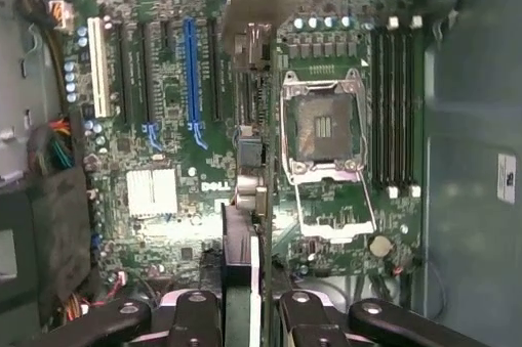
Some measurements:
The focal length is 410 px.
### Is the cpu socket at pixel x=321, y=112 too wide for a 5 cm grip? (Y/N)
Y

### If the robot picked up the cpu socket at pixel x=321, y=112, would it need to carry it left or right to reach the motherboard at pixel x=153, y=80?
left

